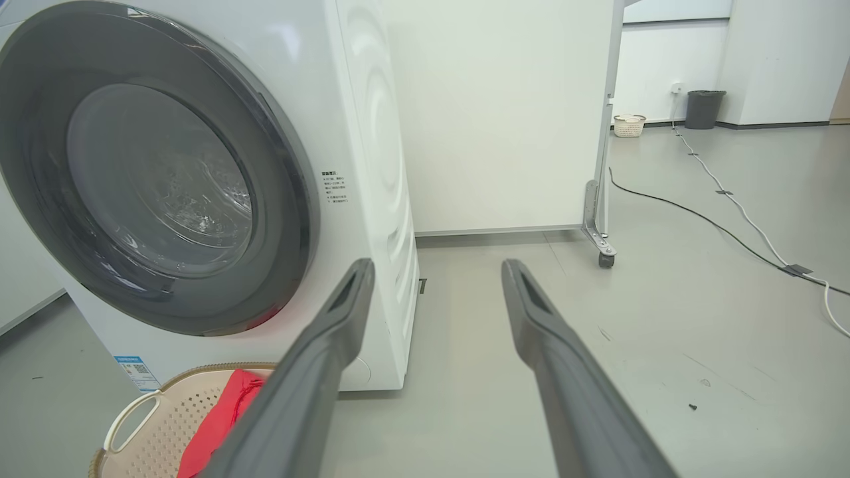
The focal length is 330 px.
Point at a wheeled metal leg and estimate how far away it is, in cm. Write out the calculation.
Pixel: (592, 193)
Edges: (585, 188), (605, 267)
Span in pixels = sqrt((605 - 585)^2 + (267 - 188)^2) = 81 px
Actual span: about 27.1 cm
Depth = focal length * actual span / span in pixels = 330 * 27.1 / 81 = 110.4 cm
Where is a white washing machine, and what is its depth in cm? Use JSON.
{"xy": [202, 161], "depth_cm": 47.0}
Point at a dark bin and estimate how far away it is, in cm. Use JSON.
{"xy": [706, 118], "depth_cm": 247.6}
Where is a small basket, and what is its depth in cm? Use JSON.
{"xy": [633, 123], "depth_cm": 248.5}
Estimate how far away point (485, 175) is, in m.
1.06
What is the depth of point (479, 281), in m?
1.03
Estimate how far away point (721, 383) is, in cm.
59.3
